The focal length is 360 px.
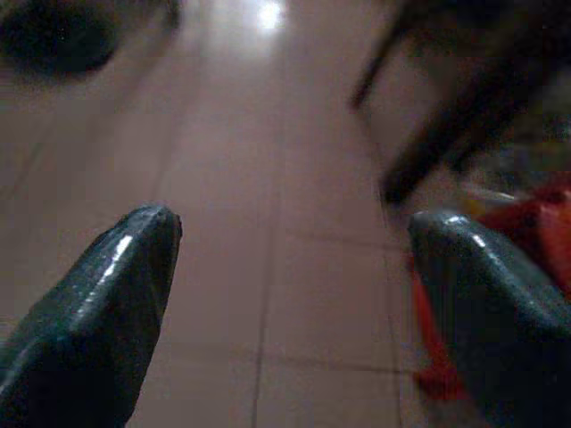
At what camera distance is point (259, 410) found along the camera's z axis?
0.69m

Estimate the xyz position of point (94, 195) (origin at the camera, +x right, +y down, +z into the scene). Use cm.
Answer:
(-44.2, -2.8, 83.8)

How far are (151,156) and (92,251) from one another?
893 mm

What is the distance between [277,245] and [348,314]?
22.5 cm

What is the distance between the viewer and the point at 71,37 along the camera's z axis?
99.7 centimetres

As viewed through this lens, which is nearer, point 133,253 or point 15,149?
point 133,253

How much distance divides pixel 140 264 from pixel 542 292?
0.245 feet

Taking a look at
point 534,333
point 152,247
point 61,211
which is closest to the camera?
point 534,333

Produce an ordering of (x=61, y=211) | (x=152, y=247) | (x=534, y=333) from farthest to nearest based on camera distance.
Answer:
(x=61, y=211)
(x=152, y=247)
(x=534, y=333)

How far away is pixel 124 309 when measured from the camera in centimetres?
6.7

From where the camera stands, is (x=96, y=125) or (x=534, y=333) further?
(x=96, y=125)

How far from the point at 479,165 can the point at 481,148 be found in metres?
0.06

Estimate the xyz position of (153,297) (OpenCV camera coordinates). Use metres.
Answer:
(-0.029, 0.020, 0.080)

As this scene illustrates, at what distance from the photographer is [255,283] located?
814 millimetres

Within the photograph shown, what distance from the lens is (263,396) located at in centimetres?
70.0

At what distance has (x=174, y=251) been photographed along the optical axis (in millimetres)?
95

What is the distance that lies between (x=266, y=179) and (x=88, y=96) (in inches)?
20.49

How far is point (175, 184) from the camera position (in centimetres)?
88.1

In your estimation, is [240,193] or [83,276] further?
[240,193]

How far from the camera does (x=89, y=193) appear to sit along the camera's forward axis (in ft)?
2.75

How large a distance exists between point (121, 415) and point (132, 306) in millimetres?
21

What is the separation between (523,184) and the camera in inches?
34.07

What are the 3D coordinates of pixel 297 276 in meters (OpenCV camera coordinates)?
(0.029, 0.159, 0.836)
